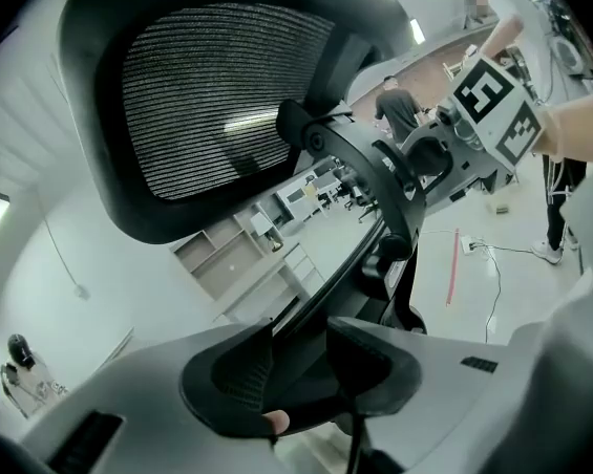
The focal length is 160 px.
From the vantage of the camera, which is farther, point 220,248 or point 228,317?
point 220,248

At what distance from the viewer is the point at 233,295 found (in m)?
1.150

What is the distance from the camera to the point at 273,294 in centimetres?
151.3

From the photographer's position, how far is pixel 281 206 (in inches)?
198.11

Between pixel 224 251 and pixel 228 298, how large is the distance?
450 mm

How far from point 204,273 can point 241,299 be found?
0.514 metres

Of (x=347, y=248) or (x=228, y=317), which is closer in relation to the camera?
(x=228, y=317)

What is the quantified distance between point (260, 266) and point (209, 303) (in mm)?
556

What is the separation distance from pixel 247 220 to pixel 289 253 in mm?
537

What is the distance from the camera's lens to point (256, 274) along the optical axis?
1.252 metres

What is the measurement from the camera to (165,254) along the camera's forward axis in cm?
107.0

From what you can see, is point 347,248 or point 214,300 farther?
point 347,248

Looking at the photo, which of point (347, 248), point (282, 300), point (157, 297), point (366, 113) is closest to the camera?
point (157, 297)

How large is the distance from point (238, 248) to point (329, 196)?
3390 millimetres

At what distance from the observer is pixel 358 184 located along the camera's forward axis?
2.190 metres

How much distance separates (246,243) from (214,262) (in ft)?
1.124

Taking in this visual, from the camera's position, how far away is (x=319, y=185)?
11.573 feet

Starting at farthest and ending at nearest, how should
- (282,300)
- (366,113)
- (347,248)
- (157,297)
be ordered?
(366,113) → (347,248) → (282,300) → (157,297)

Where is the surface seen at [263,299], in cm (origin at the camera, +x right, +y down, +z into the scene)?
(-31.9, 60.6, 145.8)

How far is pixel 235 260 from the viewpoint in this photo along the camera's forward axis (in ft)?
4.754

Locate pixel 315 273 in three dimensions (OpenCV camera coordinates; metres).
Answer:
(0.178, 0.343, 1.465)

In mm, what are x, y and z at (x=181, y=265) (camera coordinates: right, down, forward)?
(-934, 226, 1113)

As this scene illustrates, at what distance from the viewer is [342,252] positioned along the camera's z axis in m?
2.181
